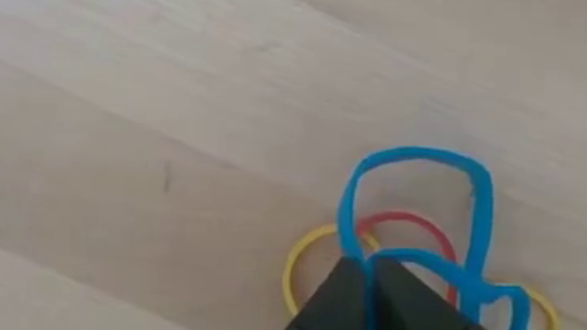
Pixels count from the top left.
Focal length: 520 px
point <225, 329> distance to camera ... 14.1 cm
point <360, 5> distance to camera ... 13.5 cm
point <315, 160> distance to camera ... 13.7 cm
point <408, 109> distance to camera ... 13.6 cm
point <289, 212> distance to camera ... 13.8 cm
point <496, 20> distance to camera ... 13.3 cm
